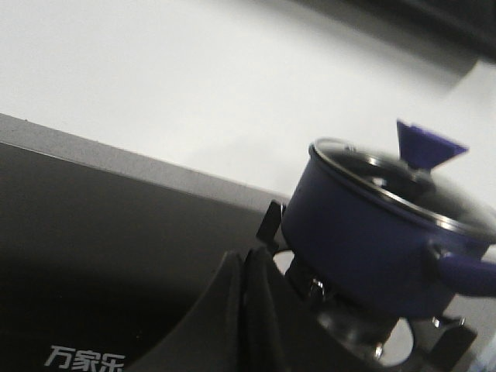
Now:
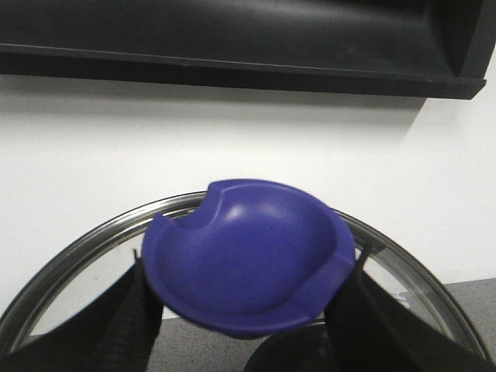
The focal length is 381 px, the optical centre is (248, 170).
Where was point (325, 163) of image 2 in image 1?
[378, 90]
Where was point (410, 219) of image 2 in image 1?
hidden
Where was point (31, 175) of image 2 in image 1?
[168, 14]
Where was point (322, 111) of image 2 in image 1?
[389, 45]
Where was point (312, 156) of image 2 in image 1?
[370, 80]
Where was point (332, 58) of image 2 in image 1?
out of view
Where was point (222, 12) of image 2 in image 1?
out of view
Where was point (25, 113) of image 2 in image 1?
out of view
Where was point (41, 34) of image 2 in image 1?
out of view
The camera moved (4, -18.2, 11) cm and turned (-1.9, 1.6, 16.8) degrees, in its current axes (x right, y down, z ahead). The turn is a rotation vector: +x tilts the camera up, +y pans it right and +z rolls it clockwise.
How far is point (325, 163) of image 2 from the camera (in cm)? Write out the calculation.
Match in image 1: (378, 90)
Lens distortion: small
With the camera's turn undone = (378, 90) rotated by (1.9, -1.6, -16.8) degrees = (337, 45)
Disparity in y = 45 - 163 = -118 px
Pixels from centre = 45 - 170 = -125 px
Depth = (focal length * move down - pixels from centre * move ahead) / disparity = (381 * (-18.2) - (-125) * 11) / (-118) = (-6934.2 - (-1375)) / (-118) = -5559.2 / (-118) = 47.1 cm
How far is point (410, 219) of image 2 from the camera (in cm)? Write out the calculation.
Match in image 1: hidden, so can't triangulate
Depth ~ 54.5 cm
